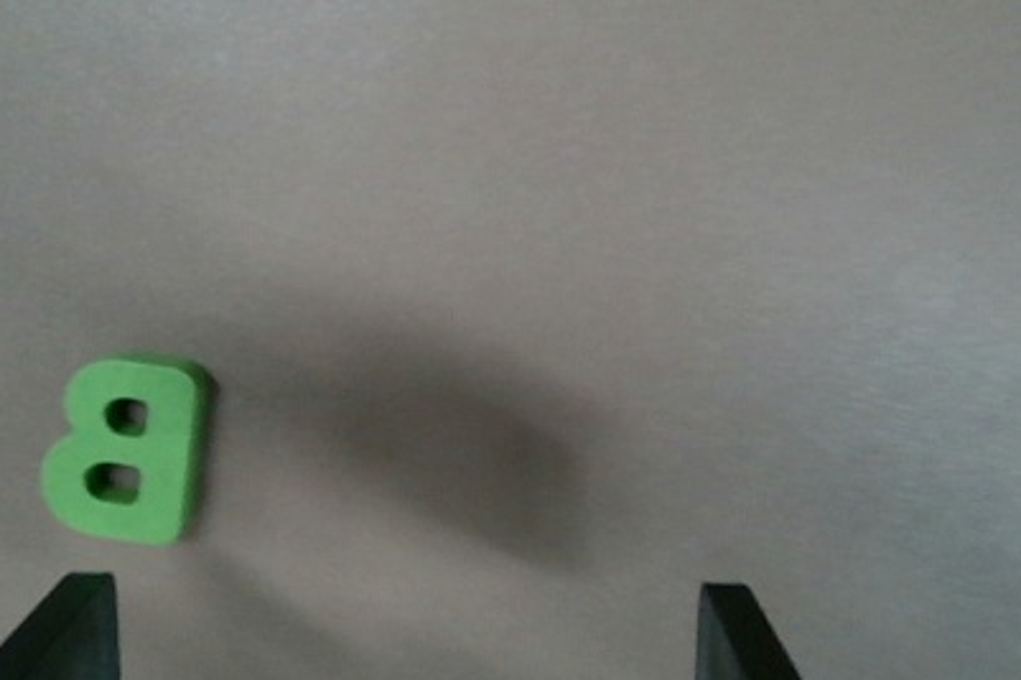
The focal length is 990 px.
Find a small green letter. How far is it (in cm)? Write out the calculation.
Pixel: (120, 480)
Opposite edges: (110, 535), (140, 357)
Apparent size = sqrt((140 - 110)^2 + (535 - 357)^2) = 181 px
True size: about 3.2 cm
Distance from the camera = focal length * true size / apparent size = 990 * 3.2 / 181 = 17.5 cm
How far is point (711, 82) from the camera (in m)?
0.171
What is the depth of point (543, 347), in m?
0.176
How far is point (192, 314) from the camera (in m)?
0.174
